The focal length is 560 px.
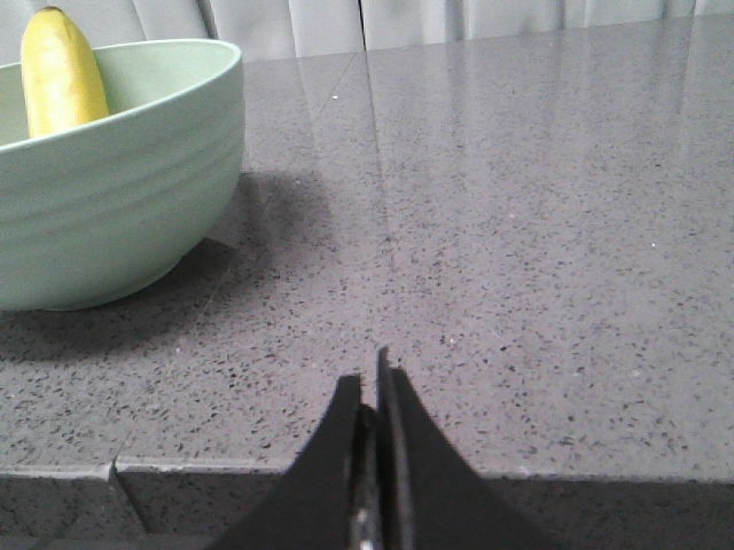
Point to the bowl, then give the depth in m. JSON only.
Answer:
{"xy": [102, 194], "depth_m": 0.211}

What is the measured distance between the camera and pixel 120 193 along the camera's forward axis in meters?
0.216

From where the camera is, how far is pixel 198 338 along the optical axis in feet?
0.806

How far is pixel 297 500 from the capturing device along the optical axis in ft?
0.234

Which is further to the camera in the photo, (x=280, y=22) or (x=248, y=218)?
(x=280, y=22)

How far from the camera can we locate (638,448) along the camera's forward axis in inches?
6.75

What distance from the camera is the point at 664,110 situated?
0.409 meters

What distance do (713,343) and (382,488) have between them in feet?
0.534

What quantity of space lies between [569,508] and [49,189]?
0.658ft

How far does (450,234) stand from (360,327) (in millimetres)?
85

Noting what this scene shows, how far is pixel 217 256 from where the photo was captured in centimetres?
30.7

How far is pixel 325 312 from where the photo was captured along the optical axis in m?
0.251

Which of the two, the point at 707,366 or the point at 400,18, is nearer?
the point at 707,366

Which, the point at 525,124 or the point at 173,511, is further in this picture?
the point at 525,124

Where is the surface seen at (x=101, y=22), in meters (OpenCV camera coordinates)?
(-0.338, -0.309, 0.735)

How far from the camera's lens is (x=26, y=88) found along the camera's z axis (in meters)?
0.313

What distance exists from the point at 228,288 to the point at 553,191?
188 millimetres

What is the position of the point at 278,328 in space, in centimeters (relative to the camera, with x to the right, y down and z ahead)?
(-3.7, 2.9, 24.5)
